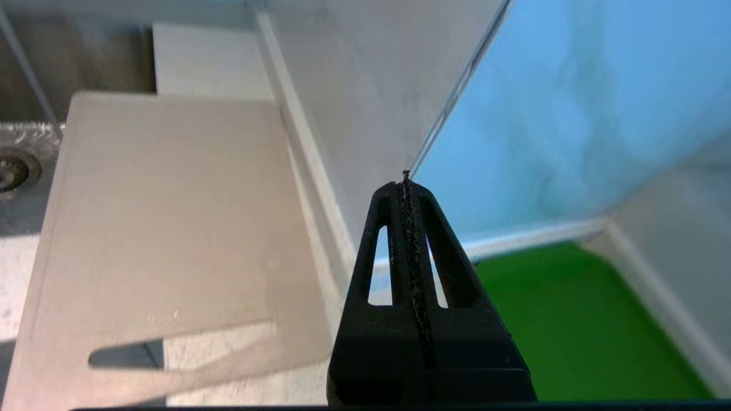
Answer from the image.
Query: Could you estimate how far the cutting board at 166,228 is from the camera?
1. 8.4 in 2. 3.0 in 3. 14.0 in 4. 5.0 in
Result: 3
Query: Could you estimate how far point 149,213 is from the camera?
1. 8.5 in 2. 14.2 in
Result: 2
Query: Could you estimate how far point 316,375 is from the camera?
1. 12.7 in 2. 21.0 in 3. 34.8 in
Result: 1
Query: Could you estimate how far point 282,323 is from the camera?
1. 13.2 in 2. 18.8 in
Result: 1
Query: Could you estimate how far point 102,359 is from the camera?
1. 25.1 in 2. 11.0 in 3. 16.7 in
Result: 2
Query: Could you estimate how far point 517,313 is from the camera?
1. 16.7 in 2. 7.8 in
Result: 1
